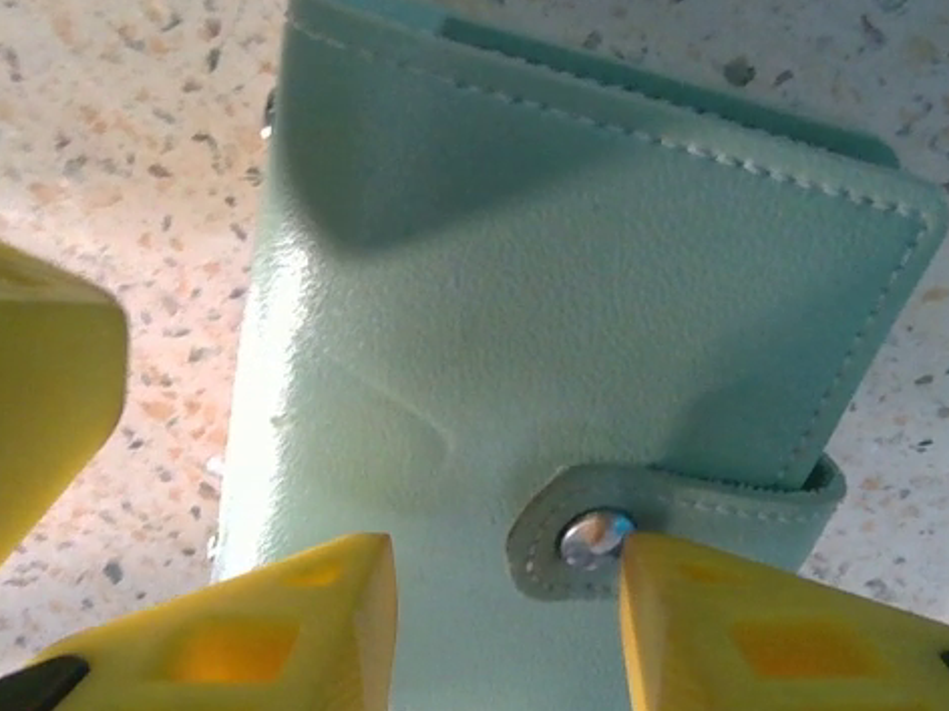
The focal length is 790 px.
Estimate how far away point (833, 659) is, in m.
0.07
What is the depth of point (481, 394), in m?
0.10
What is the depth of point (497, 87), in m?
0.08
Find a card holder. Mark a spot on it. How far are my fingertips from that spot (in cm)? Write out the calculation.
Where the fingertips would meet: pixel (507, 573), depth ≈ 9.3 cm
Card holder: pixel (553, 334), depth ≈ 9.1 cm
Forward = object depth - fingertip depth = 9.1 - 9.3 = -0.2 cm
Right of the fingertips ≈ 0.5 cm
Down from the fingertips ≈ -2.9 cm
Distance = √(forward² + right² + down²) = √((-0.2)² + 0.5² + (-2.9)²) = 2.9 cm
